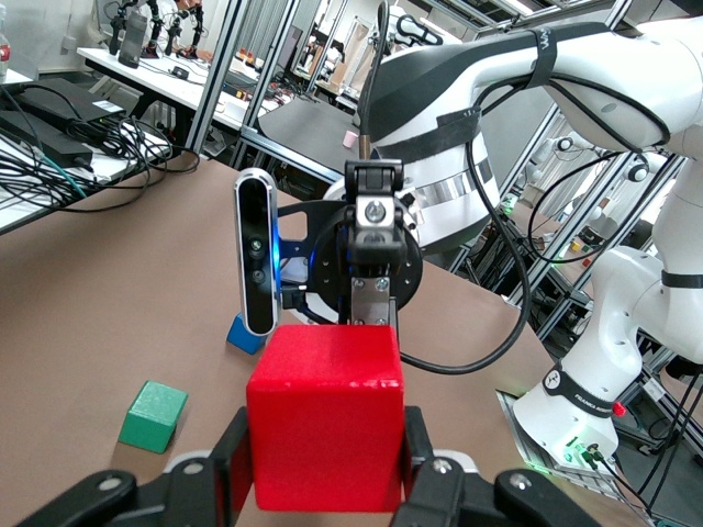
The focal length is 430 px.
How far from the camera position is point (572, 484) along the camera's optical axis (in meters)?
0.79

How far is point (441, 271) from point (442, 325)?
15.87 inches

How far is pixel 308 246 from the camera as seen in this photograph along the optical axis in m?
0.28

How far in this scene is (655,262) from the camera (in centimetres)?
74.6

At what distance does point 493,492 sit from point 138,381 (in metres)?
0.55

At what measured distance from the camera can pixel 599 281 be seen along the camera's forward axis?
818 millimetres

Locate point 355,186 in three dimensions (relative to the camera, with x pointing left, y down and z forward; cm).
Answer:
(0.0, -4.0, 20.6)

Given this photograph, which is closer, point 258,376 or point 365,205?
point 258,376

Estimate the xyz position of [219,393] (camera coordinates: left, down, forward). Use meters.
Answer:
(0.189, 0.174, 0.590)

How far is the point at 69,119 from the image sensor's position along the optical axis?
0.99m

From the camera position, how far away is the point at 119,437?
1.526 feet

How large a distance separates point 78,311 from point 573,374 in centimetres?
84.9

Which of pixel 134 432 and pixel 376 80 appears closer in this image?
pixel 376 80

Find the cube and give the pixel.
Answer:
[325,417]

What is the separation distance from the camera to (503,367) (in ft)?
3.51

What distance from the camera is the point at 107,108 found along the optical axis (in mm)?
1183

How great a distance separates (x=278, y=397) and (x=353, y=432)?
26 mm
